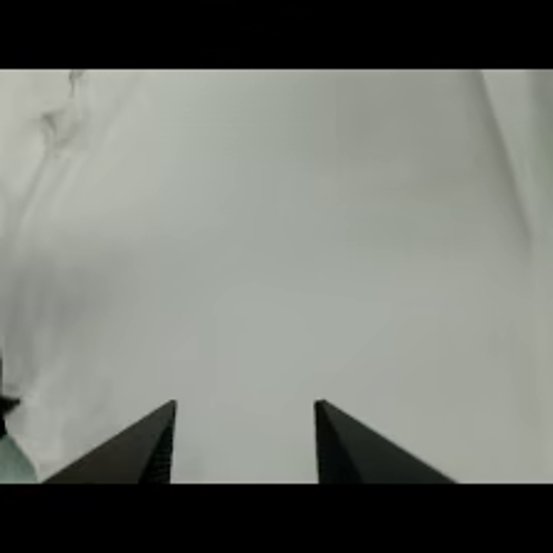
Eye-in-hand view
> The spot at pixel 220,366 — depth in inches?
15.7 inches
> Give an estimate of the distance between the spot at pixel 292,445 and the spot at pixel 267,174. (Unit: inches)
6.8 inches
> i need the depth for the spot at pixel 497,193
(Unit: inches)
10.0 inches
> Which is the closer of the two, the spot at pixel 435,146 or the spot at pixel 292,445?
the spot at pixel 435,146
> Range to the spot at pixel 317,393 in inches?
13.5 inches
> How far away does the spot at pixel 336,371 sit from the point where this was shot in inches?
13.0 inches
